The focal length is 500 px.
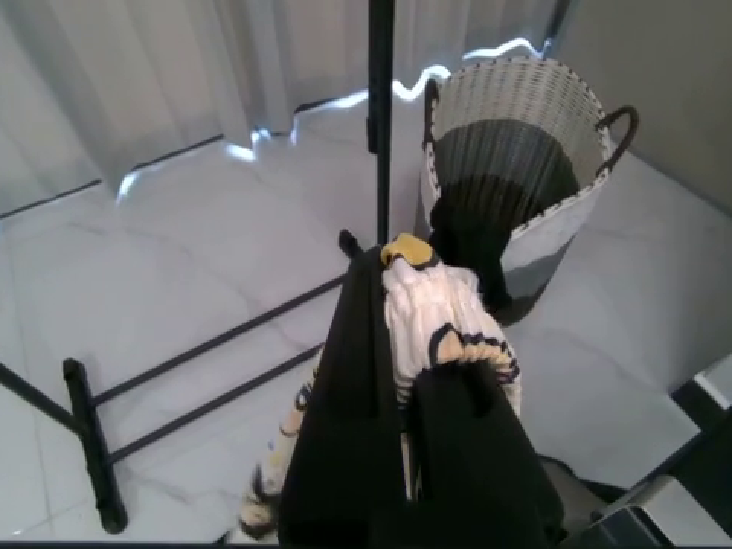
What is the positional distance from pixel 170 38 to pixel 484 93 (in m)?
0.824

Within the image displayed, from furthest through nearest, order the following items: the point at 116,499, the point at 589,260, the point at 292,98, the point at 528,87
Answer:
the point at 292,98
the point at 589,260
the point at 528,87
the point at 116,499

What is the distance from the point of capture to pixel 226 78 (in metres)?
1.365

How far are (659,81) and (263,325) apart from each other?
4.129ft

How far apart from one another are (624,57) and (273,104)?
40.47 inches

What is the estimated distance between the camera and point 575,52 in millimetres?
1567

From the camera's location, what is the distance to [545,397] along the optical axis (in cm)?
105.8

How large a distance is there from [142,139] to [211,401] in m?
0.841

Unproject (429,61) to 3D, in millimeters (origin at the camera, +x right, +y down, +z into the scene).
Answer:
(222, -746, 1743)

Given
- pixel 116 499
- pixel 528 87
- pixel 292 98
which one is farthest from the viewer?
pixel 292 98

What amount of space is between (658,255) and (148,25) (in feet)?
4.650

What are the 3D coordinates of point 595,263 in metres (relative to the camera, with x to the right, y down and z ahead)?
(0.578, -0.028, 1.266)

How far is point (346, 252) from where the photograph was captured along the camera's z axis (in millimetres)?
1279

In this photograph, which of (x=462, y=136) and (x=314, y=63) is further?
(x=314, y=63)

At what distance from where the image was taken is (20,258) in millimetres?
1282

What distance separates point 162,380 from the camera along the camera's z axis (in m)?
1.078

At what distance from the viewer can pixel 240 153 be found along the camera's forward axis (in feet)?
5.037

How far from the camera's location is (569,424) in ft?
3.360

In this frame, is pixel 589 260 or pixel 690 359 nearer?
pixel 690 359

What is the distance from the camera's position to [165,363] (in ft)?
3.601

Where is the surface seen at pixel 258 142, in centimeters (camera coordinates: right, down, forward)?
(-34.2, -42.0, 156.6)

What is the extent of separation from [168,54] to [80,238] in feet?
1.823

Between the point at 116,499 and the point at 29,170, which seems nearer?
the point at 116,499
